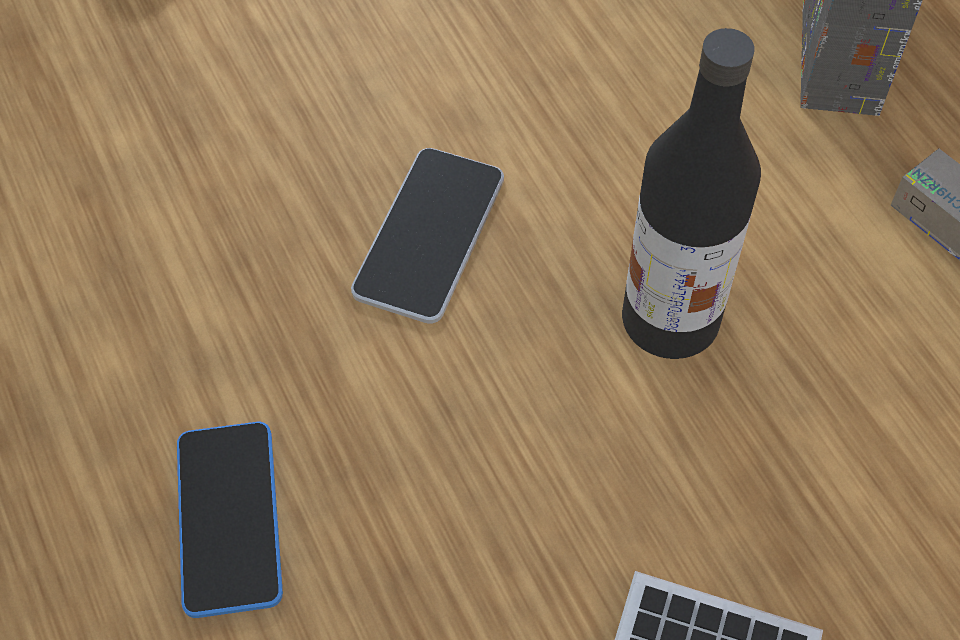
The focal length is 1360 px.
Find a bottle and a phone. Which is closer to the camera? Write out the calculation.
Bottle: at (694, 210), depth: about 86.9 cm
Phone: at (428, 235), depth: about 108.0 cm
Compare the depths: 86.9 < 108.0
Closer: bottle
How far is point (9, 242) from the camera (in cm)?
109.0
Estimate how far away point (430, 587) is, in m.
0.936
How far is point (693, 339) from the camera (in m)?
1.007
